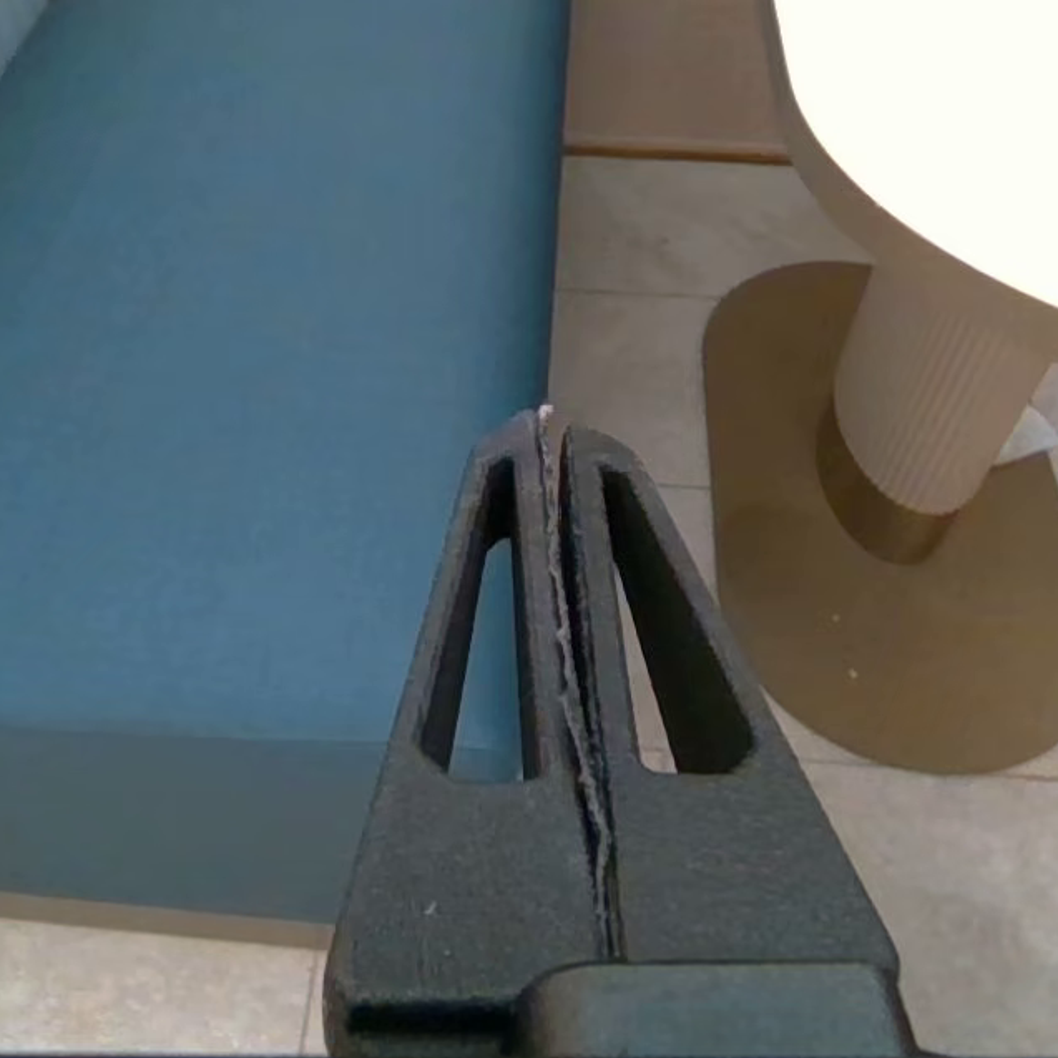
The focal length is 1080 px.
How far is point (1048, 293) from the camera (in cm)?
34.5
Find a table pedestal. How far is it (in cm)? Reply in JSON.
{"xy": [911, 607], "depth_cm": 111.0}
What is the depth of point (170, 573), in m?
0.591
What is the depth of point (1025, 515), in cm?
117.6
